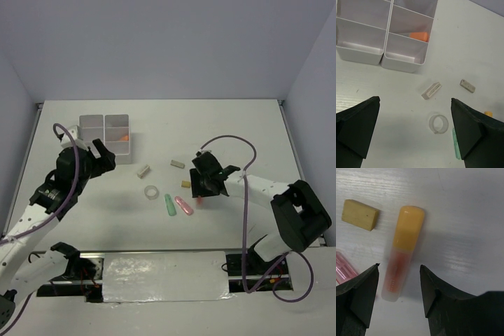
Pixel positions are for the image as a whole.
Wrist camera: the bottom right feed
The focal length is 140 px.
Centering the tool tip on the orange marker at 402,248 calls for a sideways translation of 0.5 centimeters right.
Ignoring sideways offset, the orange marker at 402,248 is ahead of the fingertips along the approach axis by 1.0 centimeters.
